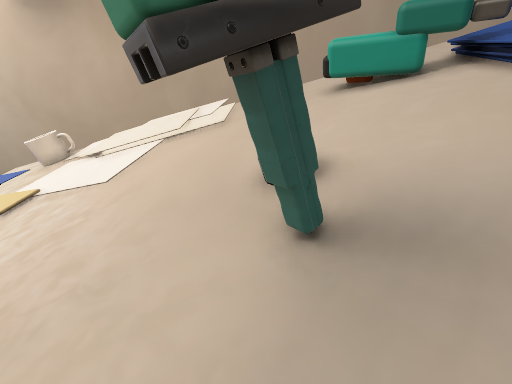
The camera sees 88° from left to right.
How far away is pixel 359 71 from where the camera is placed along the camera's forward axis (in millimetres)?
539

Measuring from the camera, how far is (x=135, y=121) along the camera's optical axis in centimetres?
144.0

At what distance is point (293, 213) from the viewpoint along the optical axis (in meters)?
0.194

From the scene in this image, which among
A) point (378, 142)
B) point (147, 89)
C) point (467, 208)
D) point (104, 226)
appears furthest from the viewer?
point (147, 89)

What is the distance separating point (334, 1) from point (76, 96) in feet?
5.459

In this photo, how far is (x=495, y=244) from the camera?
0.155 m

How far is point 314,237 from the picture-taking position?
0.206 metres

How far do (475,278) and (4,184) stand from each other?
1151mm

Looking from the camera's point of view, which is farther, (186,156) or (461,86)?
(186,156)

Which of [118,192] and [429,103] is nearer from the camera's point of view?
[429,103]

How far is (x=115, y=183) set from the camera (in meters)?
0.488

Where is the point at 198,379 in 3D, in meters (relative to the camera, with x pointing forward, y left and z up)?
(0.140, 0.030, -0.099)

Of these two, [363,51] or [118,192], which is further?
[363,51]

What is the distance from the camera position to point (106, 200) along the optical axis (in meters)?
0.423

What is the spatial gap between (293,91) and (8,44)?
6.022ft

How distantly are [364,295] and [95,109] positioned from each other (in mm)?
1665

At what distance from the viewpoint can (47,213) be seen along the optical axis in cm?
45.6

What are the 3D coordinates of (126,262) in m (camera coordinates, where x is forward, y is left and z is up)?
(0.255, 0.125, -0.068)

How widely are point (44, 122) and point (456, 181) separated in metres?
1.937

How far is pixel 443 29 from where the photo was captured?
1.473 feet

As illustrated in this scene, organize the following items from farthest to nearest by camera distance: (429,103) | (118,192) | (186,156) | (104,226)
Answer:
(186,156)
(118,192)
(429,103)
(104,226)

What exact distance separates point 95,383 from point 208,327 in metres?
0.071

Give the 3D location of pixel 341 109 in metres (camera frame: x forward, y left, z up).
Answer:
(0.462, -0.150, 0.144)
